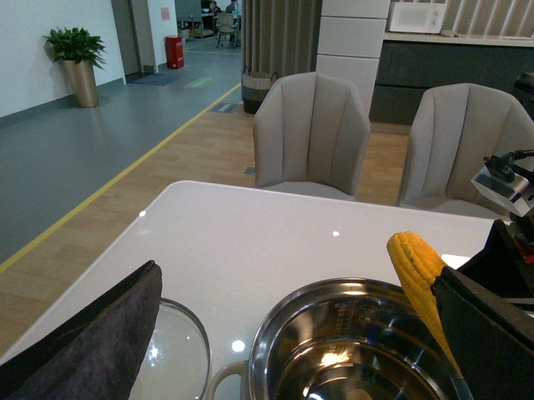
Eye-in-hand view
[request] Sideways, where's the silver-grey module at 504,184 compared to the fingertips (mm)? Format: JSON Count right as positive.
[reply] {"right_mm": 167}
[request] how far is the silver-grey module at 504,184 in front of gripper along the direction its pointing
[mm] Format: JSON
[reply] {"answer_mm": 140}
